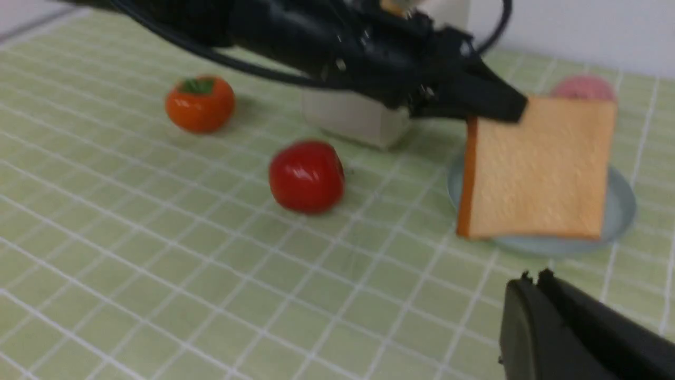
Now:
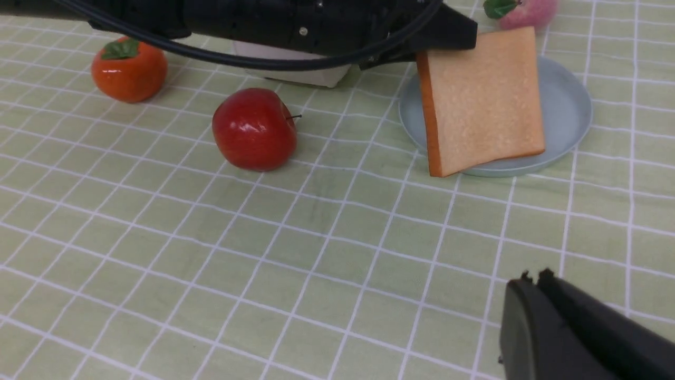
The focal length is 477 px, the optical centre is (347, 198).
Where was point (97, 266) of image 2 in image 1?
[131, 277]
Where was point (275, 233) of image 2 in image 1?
[306, 273]
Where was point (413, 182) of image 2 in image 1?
[449, 247]
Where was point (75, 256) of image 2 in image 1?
[113, 263]
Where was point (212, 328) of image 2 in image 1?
[231, 355]
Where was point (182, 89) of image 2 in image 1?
[242, 129]
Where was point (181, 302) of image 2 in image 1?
[206, 324]
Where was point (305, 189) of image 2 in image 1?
[343, 237]
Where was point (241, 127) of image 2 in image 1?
[295, 172]
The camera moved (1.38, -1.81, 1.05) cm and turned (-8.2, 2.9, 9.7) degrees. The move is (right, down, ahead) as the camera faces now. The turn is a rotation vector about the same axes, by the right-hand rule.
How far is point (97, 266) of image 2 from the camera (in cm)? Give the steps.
Match in image 1: (131, 277)
Lens distortion: small
Without the rotation = (131, 277) rotated by (8.2, -2.9, -9.7) degrees = (117, 247)
Shift in x = 117 − 97 = 20 px
Pixels from centre = 117 − 347 = -230 px
Depth = (focal length × move right − pixels from centre × move ahead) ÷ shift = (477 × 1.38 − (-230) × 1.05) ÷ 20 = (658.26 − (-241.5)) ÷ 20 = 899.76 ÷ 20 = 45.0 cm
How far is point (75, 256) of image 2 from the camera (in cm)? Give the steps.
Match in image 1: (113, 263)
Lens distortion: small
Without the rotation = (113, 263) rotated by (8.2, -2.9, -9.7) degrees = (95, 236)
Shift in x = 95 − 75 = 20 px
Pixels from centre = 95 − 347 = -252 px
Depth = (focal length × move right − pixels from centre × move ahead) ÷ shift = (477 × 1.38 − (-252) × 1.05) ÷ 20 = (658.26 − (-264.6)) ÷ 20 = 922.86 ÷ 20 = 46.1 cm
